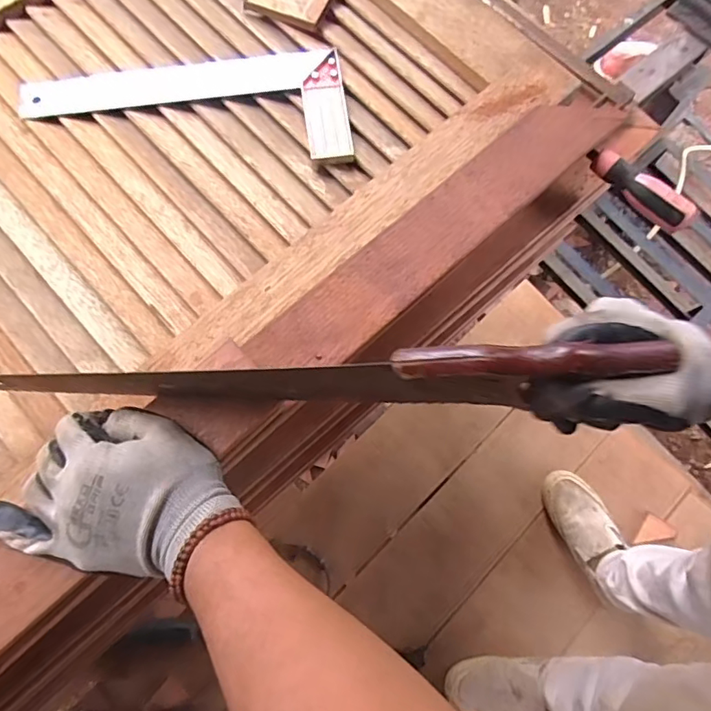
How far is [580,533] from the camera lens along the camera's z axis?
989mm

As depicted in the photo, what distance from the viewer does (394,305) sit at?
0.423 meters

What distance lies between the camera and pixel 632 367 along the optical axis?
0.292 metres

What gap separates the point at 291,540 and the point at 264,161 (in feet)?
2.564

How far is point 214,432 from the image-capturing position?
14.77 inches

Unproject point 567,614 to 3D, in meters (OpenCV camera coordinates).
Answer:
(0.403, 0.491, 0.977)

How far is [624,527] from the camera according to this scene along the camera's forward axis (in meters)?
1.063

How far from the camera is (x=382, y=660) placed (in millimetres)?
246

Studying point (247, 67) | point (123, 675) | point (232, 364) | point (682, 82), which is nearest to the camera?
point (232, 364)

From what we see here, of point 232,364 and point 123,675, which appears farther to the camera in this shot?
point 123,675

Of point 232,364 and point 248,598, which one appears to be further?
point 232,364

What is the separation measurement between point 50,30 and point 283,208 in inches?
12.27

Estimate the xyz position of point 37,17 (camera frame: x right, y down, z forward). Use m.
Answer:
(-0.321, -0.341, 0.523)

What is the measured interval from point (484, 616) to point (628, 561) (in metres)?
0.283

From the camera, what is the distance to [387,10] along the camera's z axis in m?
0.527

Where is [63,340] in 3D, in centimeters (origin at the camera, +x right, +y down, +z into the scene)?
(-24.4, -1.3, 43.7)

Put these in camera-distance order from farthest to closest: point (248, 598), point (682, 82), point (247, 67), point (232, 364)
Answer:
point (682, 82) → point (247, 67) → point (232, 364) → point (248, 598)

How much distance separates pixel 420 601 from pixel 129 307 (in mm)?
872

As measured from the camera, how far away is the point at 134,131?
1.612 ft

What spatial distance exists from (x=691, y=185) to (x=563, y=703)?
1834 millimetres

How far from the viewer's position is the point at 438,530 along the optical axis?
106.3 cm

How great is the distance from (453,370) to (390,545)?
843mm

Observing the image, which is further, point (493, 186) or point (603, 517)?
point (603, 517)
